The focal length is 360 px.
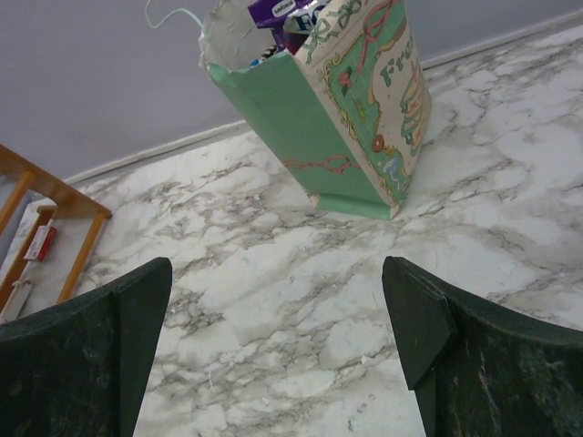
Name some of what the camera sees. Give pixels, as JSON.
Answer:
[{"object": "packet", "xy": [283, 12]}]

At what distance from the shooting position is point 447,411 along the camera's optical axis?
0.091 meters

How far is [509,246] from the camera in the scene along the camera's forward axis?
37.9 cm

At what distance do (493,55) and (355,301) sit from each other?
15.76 inches

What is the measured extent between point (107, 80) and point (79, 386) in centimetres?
61.4

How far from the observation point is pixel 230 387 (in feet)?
1.394

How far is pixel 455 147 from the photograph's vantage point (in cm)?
45.9

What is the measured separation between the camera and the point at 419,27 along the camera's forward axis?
1.681 ft

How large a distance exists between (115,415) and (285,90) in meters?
0.258

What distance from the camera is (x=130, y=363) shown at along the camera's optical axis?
0.110 metres

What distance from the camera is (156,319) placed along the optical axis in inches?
5.13

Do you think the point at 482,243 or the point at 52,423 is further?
the point at 482,243

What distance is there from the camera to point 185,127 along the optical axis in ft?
2.202

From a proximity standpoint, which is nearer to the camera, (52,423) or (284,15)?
(52,423)

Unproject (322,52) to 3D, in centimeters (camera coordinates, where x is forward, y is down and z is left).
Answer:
(27.9, -13.1, -2.3)

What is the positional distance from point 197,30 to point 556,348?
565 millimetres

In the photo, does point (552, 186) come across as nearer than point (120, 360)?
No

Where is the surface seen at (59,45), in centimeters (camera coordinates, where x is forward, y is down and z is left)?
(52.0, -25.6, 34.3)
